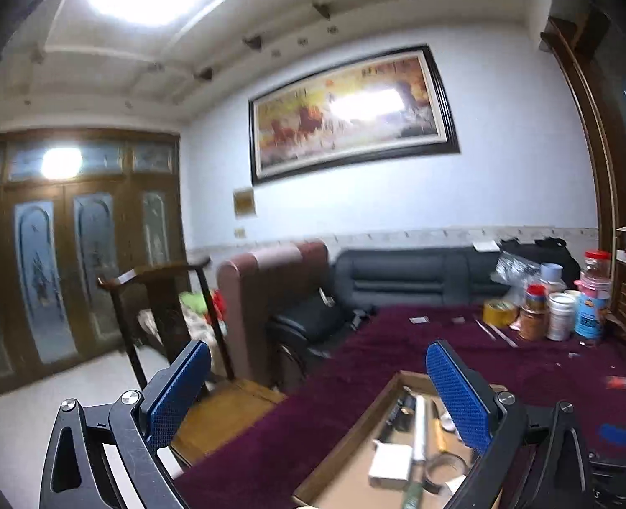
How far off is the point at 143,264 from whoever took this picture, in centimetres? 258.4 centimetres.
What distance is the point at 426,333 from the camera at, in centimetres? 61.2 centimetres.
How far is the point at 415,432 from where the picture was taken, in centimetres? 28.2 centimetres.
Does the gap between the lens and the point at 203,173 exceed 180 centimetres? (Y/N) Y.
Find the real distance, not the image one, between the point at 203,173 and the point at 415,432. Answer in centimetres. 327.9 centimetres.
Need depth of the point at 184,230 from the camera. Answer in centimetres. 310.8 centimetres.
